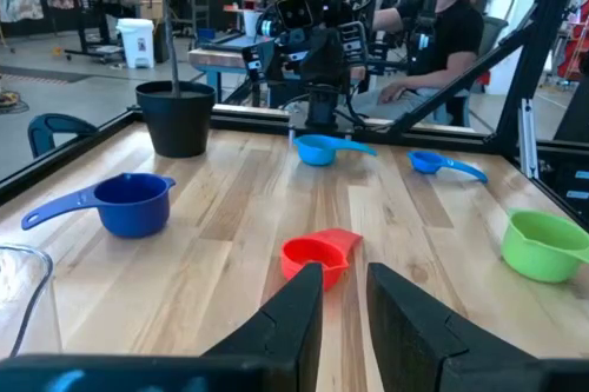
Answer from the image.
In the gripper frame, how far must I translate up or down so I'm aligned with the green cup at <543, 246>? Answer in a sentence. You'd move 10.2 cm down.
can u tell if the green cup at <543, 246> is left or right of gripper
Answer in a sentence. For the green cup at <543, 246>, it's right.
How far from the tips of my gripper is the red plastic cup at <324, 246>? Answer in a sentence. It measures 27.1 cm.
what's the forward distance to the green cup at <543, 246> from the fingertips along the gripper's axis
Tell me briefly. 24.7 cm ahead.
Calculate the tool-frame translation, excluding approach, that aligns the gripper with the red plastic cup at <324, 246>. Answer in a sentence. Move 0.1 cm left and 10.4 cm down.
